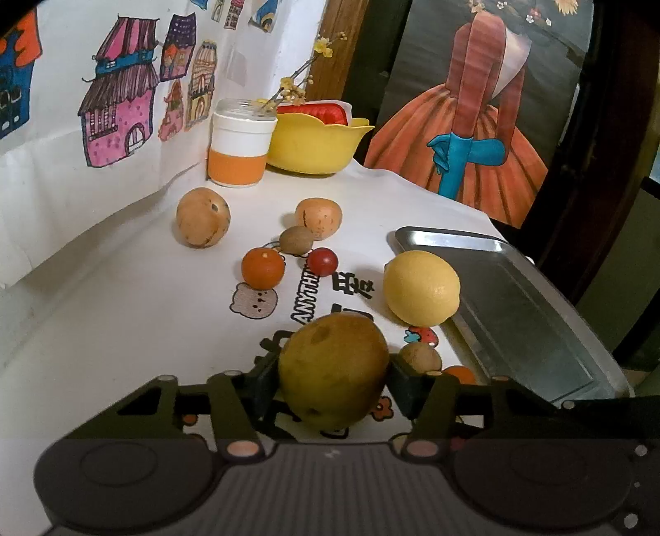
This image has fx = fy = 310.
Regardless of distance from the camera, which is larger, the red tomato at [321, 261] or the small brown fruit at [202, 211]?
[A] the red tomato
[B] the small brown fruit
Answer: [B]
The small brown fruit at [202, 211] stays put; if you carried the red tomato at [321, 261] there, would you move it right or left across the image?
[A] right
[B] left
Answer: [B]
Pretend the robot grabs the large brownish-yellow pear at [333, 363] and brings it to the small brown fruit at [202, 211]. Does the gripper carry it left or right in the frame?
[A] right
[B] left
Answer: [B]
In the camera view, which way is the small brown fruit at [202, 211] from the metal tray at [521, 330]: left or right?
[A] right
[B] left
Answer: [B]
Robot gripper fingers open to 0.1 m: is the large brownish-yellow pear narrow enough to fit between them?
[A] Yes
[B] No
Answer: [A]
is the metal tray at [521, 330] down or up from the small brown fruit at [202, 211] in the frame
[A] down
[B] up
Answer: [A]
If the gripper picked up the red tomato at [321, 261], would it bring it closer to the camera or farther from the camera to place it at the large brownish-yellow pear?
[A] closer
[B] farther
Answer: [A]
